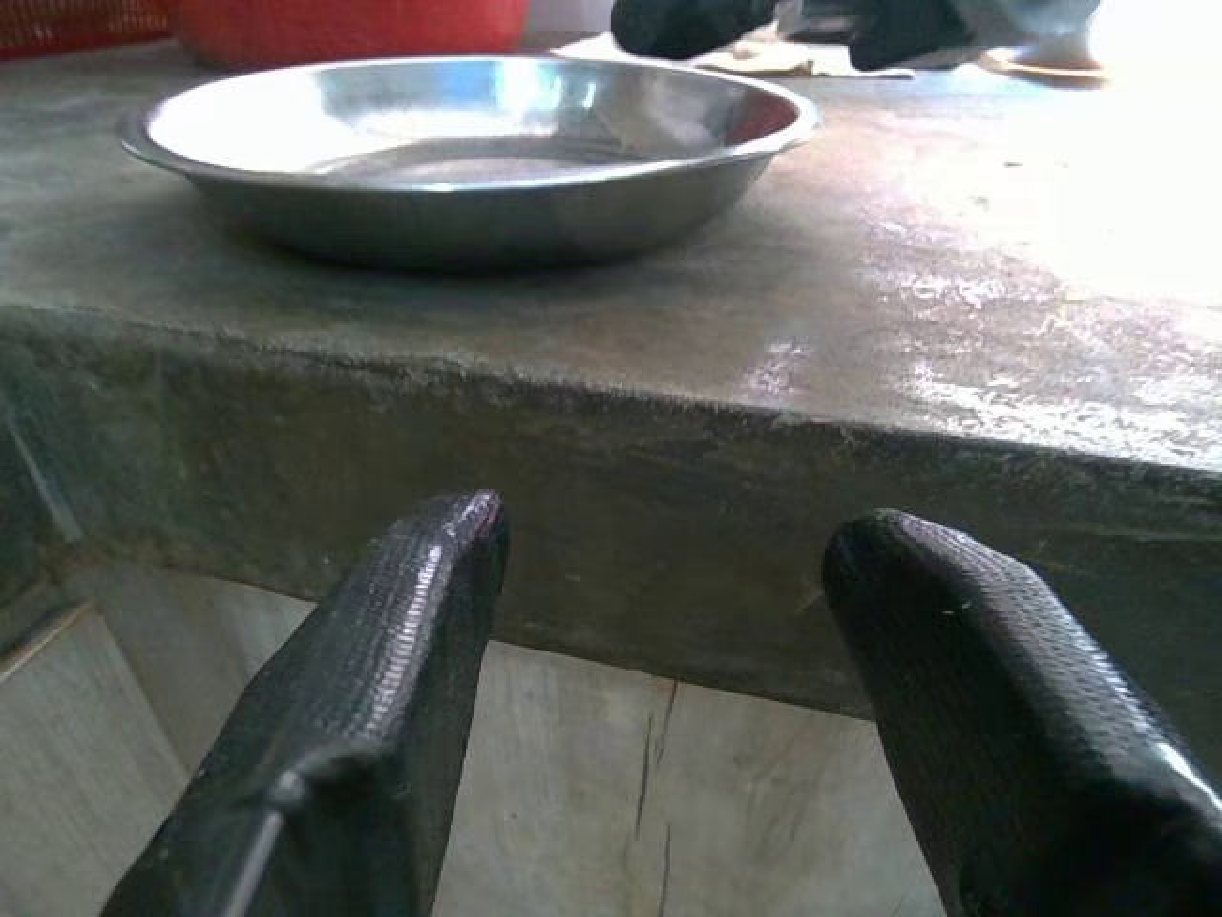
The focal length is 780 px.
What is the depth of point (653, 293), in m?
0.179
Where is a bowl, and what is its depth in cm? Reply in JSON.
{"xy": [422, 163], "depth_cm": 26.4}
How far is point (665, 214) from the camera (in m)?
0.178
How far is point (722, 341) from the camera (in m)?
0.159
